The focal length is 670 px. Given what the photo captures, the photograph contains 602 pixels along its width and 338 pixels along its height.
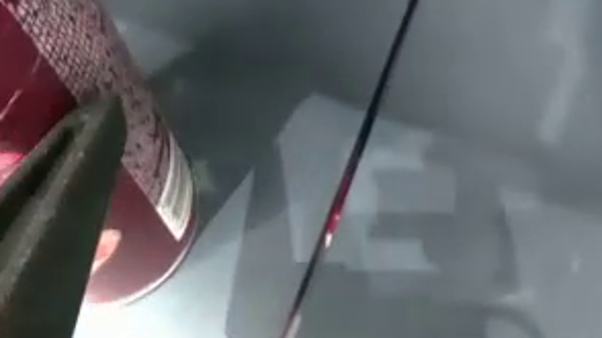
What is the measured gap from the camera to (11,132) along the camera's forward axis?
0.391 feet

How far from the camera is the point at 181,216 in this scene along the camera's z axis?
0.710 feet

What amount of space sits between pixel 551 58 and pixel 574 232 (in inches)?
3.13

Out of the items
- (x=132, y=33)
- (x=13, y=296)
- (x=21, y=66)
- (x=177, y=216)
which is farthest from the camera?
(x=132, y=33)

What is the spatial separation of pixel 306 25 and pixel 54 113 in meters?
0.18

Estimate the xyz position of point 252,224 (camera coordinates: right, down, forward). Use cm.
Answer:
(-1.8, 2.1, 26.0)

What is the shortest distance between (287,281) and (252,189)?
3.9 cm

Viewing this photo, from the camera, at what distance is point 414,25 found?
11.53 inches

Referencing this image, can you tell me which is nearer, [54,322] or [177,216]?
[54,322]

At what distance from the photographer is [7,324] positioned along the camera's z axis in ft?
0.26

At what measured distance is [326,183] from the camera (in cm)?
26.5

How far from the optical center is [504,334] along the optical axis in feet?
0.79

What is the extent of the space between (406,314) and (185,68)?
0.14 metres

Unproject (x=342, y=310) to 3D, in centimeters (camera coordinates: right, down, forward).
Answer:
(1.5, 5.1, 24.5)

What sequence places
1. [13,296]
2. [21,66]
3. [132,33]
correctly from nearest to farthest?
[13,296] < [21,66] < [132,33]

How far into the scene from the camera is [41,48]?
0.12 meters

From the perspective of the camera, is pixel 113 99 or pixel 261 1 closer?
pixel 113 99

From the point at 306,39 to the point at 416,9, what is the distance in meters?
0.05

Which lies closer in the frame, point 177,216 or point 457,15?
point 177,216

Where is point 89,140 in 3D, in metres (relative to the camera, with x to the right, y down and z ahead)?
(-0.034, -0.005, 0.108)

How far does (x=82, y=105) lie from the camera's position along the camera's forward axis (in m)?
0.12

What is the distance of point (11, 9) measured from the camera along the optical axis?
0.11 meters

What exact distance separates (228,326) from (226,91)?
96mm
